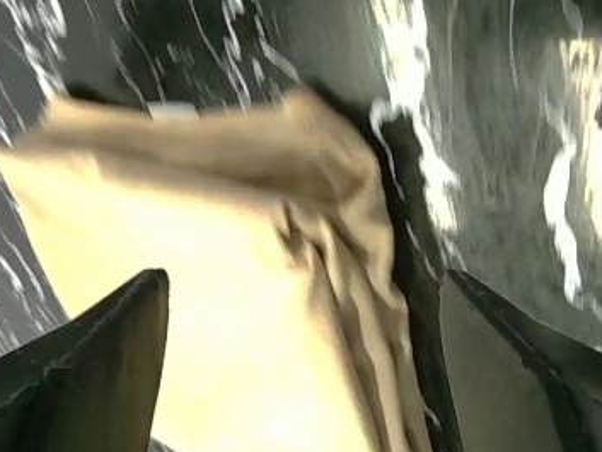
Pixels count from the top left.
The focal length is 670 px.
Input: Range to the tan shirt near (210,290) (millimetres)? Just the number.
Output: 262
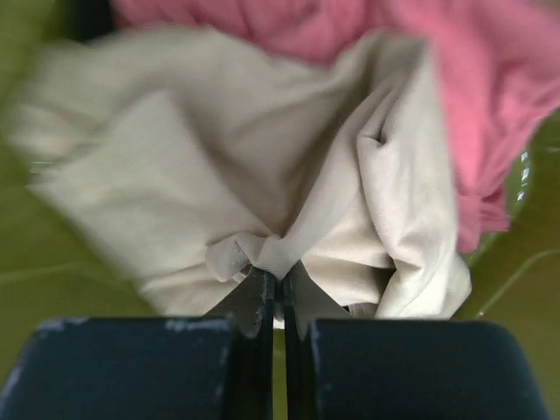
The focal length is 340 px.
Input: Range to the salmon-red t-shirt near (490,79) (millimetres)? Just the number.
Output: 189
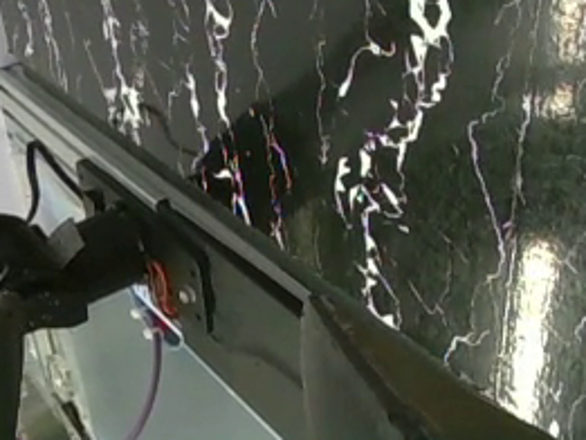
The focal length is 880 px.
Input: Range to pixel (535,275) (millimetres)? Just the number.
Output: 363
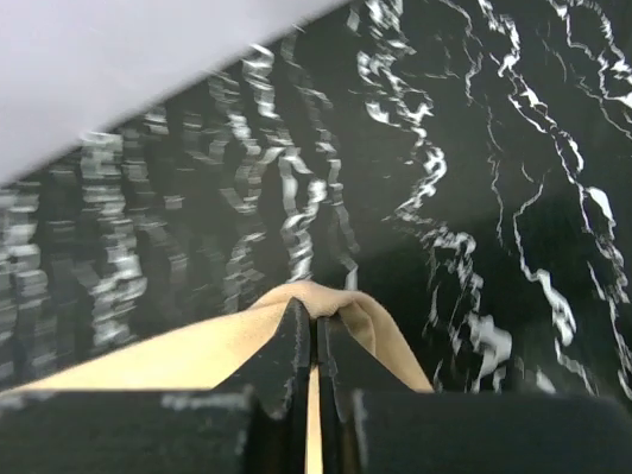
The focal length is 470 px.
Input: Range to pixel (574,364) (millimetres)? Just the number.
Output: 317
